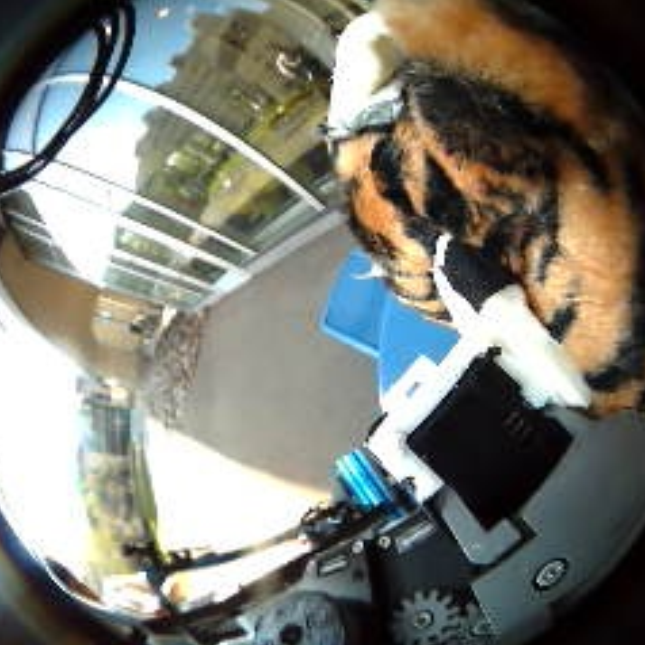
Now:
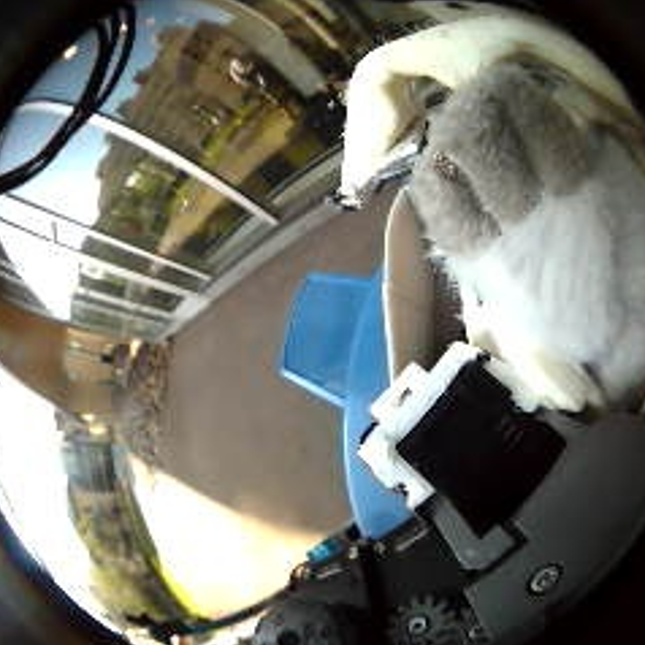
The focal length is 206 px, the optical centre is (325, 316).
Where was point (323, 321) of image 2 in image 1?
[362, 288]
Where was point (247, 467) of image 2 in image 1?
[271, 427]
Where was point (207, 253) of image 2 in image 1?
[252, 230]
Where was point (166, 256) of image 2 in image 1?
[211, 226]
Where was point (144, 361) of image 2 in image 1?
[177, 330]
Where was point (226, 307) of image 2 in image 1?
[267, 283]
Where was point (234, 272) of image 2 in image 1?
[278, 250]
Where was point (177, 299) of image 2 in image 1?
[218, 271]
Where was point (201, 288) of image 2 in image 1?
[243, 263]
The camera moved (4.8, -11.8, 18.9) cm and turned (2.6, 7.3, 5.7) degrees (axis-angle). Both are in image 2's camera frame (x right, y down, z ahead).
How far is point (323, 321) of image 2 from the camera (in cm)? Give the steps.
In image 1: (362, 288)
Lens distortion: small
With the camera's turn undone = (362, 288) rotated by (-2.6, -7.3, -5.7) degrees = (333, 296)
Disparity in y = 296 - 321 = -25 px
Pixels from centre = 296 - 316 = -20 px
Depth = (focal length · move down - pixels from centre · move ahead) / disparity = (206 · (-11.8) - (-20) · 18.9) / (-25) = (-2430.8 - (-378)) / (-25) = -2052.8 / (-25) = 82.1 cm
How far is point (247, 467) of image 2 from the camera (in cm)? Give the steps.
In image 1: (271, 427)
Lens distortion: too large to triangulate
Depth by eye ≈ 145.8 cm
